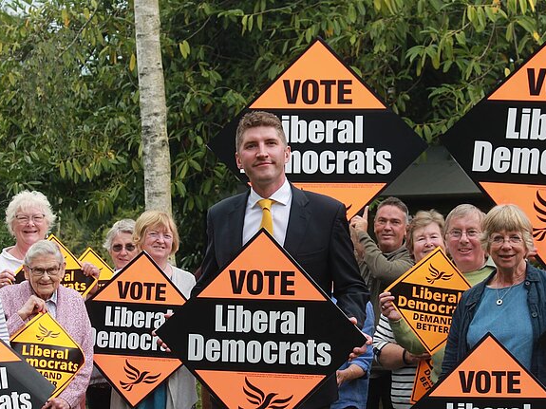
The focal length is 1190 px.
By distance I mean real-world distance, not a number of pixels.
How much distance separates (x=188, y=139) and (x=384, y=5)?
2.78 metres

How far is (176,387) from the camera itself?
7.60 meters

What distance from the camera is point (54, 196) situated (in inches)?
511

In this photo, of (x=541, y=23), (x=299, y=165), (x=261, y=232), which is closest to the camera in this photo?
(x=261, y=232)

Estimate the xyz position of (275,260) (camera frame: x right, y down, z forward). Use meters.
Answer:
(0.01, 0.26, 5.40)

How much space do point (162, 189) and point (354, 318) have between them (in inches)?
203

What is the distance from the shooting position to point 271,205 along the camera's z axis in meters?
5.59

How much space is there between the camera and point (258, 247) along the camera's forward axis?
17.7ft

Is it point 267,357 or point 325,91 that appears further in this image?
point 325,91

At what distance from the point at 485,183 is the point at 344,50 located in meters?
5.22

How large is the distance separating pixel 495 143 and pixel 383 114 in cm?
70

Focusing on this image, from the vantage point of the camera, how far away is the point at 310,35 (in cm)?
1123

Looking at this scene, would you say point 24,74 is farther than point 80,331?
Yes

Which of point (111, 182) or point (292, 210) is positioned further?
point (111, 182)

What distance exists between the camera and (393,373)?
24.2ft

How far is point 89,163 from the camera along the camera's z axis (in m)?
12.3

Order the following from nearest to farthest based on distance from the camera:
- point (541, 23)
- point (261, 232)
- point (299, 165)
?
point (261, 232) < point (299, 165) < point (541, 23)

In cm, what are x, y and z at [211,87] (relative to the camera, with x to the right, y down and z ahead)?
(-64, -121, 1231)

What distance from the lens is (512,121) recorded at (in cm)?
674

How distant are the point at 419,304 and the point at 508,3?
14.8 feet

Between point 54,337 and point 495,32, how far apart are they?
6251 mm

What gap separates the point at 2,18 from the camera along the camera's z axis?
13131mm

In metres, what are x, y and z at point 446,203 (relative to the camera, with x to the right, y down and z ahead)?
(2.42, -0.01, 16.51)
